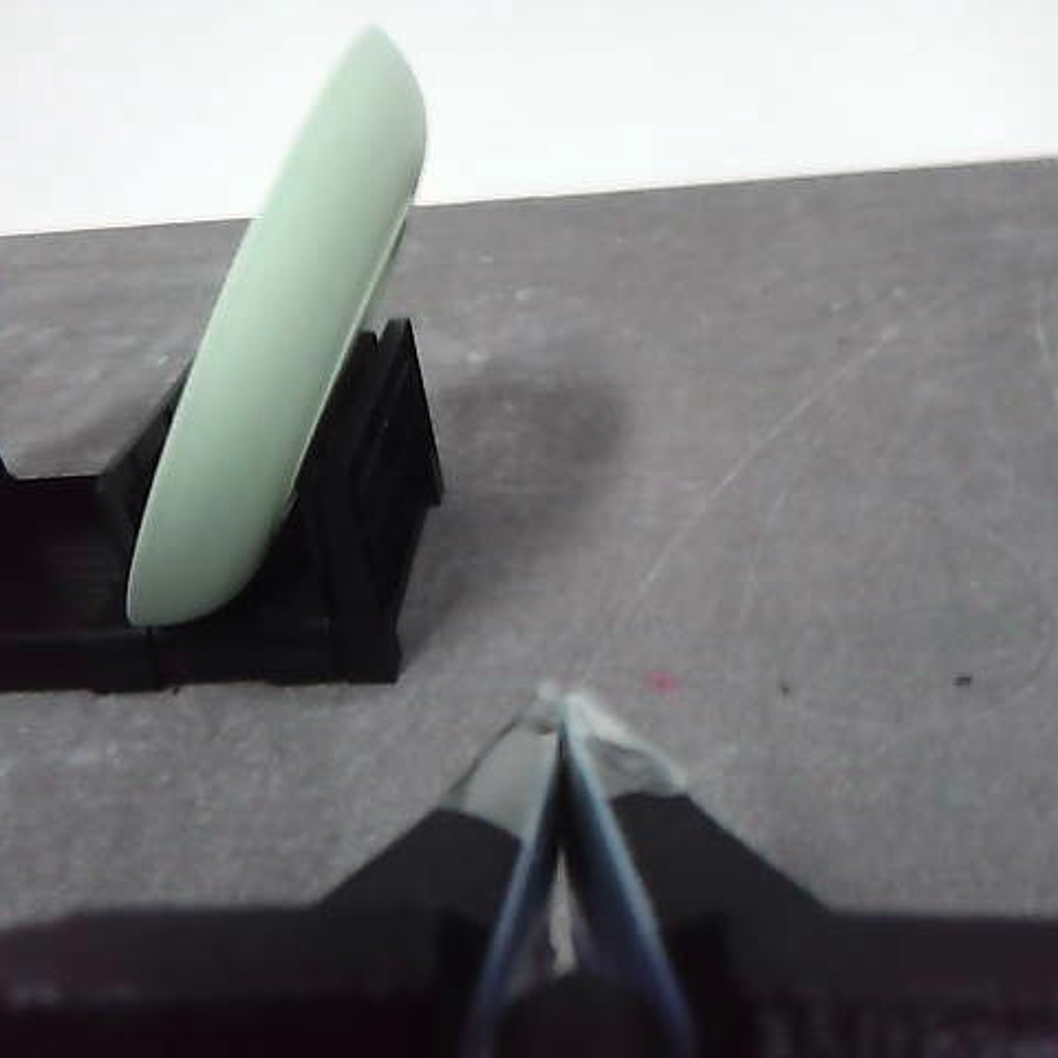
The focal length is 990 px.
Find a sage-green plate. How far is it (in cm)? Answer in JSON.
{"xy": [314, 258], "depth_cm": 23.6}
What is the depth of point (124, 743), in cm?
31.0
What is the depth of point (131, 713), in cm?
32.1
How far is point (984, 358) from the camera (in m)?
0.457
